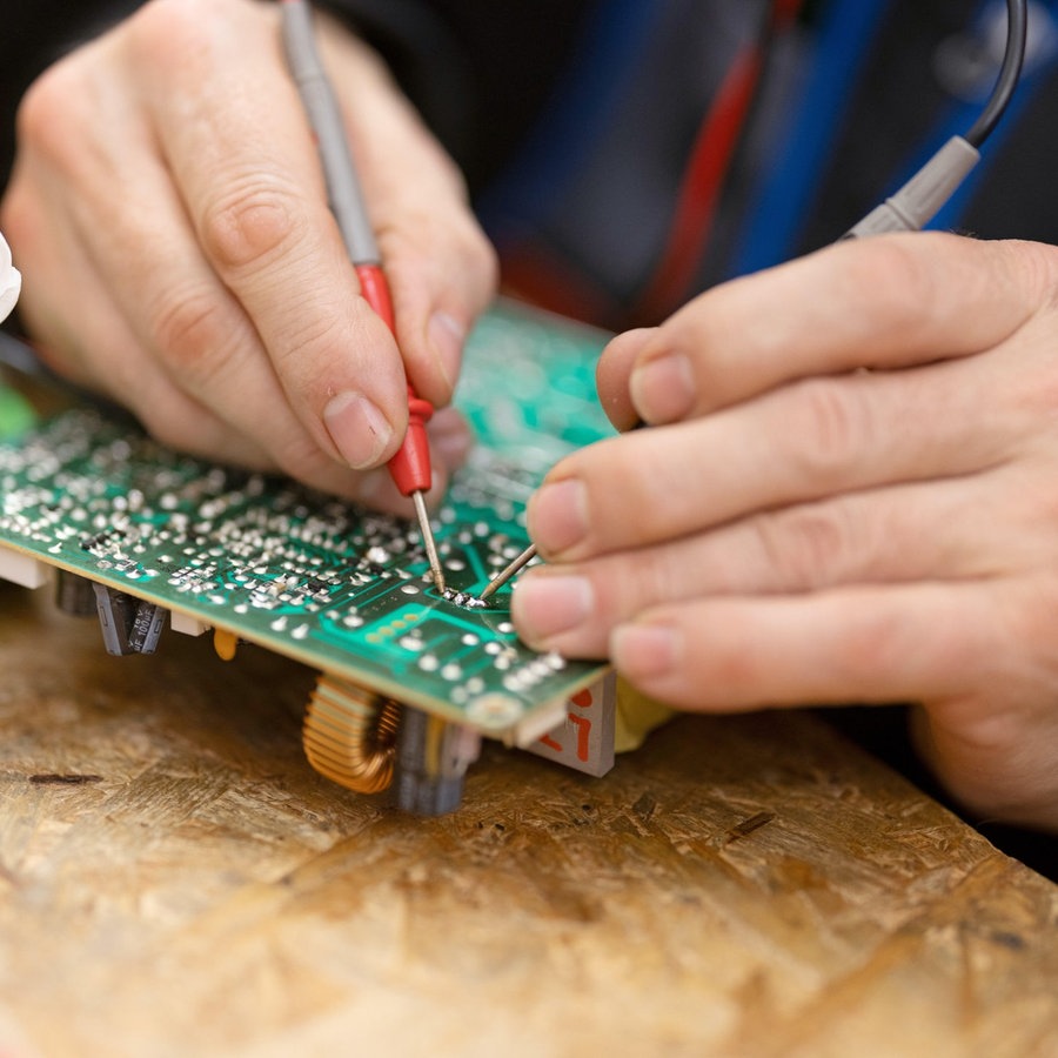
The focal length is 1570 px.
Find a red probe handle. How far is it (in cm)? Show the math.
Position in the image: (417, 408)
Edges: (373, 265), (422, 490)
Size in pixels = √((422 − 373)² + (490 − 265)²) = 230 px
Physical size ≈ 4.1 cm
Depth = focal length × physical size / size in pixels = 1570 × 4.1 / 230 = 28.0 cm
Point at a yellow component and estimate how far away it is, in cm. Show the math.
Position in the image: (350, 735)
Edges: (322, 673), (376, 792)
Size in pixels = √((376 − 322)² + (792 − 673)²) = 131 px
Physical size ≈ 2.0 cm
Depth = focal length × physical size / size in pixels = 1570 × 2.0 / 131 = 24.0 cm
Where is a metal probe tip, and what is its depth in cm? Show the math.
Position in the image: (428, 538)
Edges: (416, 489), (441, 590)
Size in pixels = √((441 − 416)² + (590 − 489)²) = 104 px
Physical size ≈ 1.8 cm
Depth = focal length × physical size / size in pixels = 1570 × 1.8 / 104 = 27.2 cm
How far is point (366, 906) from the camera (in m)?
0.228
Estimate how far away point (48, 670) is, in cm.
28.8
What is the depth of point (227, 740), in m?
0.269
